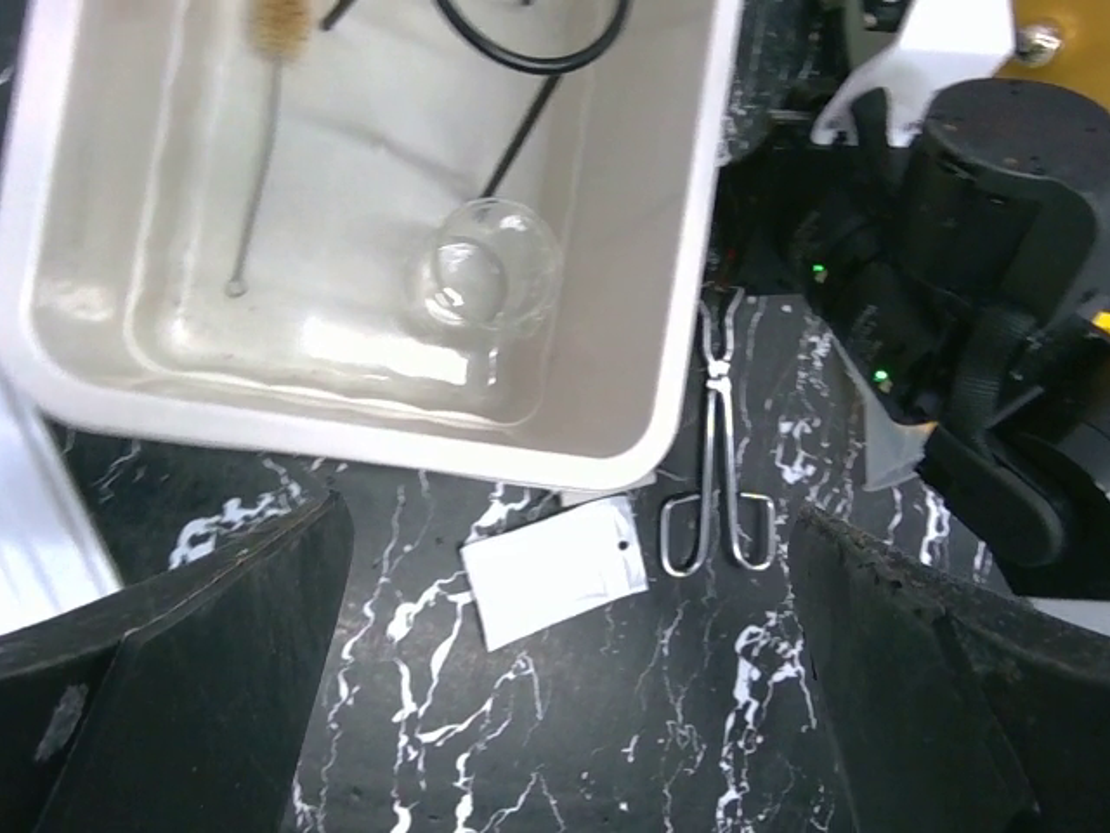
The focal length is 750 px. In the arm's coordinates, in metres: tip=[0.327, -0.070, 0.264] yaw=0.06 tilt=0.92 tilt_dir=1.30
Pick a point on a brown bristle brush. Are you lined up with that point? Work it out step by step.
Brown bristle brush: pixel (280, 47)
Spot straight below the gripper: (443, 472)
Error right in the picture: about -0.045 m
Error up in the picture: about 0.187 m
Picture right, in the arm's axes = (cos(yaw), sin(yaw)) = (cos(0.06), sin(0.06)) = (0.998, 0.060)
Picture up, in the arm's axes = (-sin(yaw), cos(yaw)) = (-0.060, 0.998)
Move = error right * picture right + error up * picture up = -0.045 * (0.998, 0.060) + 0.187 * (-0.060, 0.998) = (-0.056, 0.184) m
Target = tip + move = (0.327, -0.070) + (-0.056, 0.184) = (0.271, 0.114) m
Distance to move = sqrt((-0.056)^2 + 0.184^2) = 0.192 m
Lined up (within 0.02 m)? 0.192 >= 0.02, so no
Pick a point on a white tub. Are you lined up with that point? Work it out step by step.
White tub: pixel (96, 235)
Spot straight below the gripper: (443, 472)
Error right in the picture: about -0.105 m
Error up in the picture: about 0.077 m
Picture right, in the arm's axes = (cos(yaw), sin(yaw)) = (cos(0.06), sin(0.06)) = (0.998, 0.060)
Picture up, in the arm's axes = (-sin(yaw), cos(yaw)) = (-0.060, 0.998)
Move = error right * picture right + error up * picture up = -0.105 * (0.998, 0.060) + 0.077 * (-0.060, 0.998) = (-0.109, 0.071) m
Target = tip + move = (0.327, -0.070) + (-0.109, 0.071) = (0.218, 0.001) m
Distance to move = sqrt((-0.109)^2 + 0.071^2) = 0.130 m
Lined up (within 0.02 m)? 0.130 >= 0.02, so no
